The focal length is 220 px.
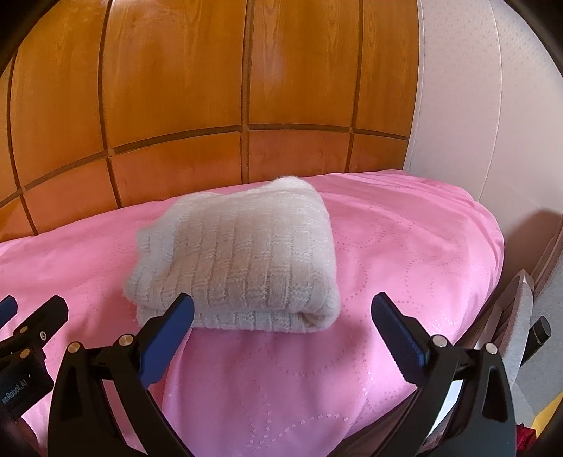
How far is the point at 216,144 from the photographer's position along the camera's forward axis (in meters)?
0.49

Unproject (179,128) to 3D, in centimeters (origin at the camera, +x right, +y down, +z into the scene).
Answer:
(-24.1, -25.3, 42.7)

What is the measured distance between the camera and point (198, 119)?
435 millimetres

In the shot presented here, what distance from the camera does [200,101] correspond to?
412 millimetres

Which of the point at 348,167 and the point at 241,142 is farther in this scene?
the point at 348,167

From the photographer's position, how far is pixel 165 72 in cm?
33.3

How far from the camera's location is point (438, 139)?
63.5cm

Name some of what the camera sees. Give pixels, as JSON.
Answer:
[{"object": "chair", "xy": [520, 316]}, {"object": "folded garment", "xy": [239, 260]}, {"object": "pale wall", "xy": [492, 105]}]

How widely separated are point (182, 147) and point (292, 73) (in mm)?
340

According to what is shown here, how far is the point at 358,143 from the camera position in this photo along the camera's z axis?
646 mm

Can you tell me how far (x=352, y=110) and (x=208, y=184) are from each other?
1.590ft

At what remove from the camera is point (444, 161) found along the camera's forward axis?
0.66 meters

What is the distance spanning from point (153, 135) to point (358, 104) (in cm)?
59.2

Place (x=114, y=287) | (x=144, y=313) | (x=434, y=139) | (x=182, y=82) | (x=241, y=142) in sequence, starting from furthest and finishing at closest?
(x=434, y=139)
(x=241, y=142)
(x=182, y=82)
(x=114, y=287)
(x=144, y=313)

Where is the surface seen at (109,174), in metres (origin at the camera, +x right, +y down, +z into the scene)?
(-0.428, -0.151, 0.397)

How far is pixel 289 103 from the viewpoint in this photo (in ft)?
1.63

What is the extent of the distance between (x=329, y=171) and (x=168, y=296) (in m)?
0.62

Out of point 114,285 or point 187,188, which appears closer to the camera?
point 114,285
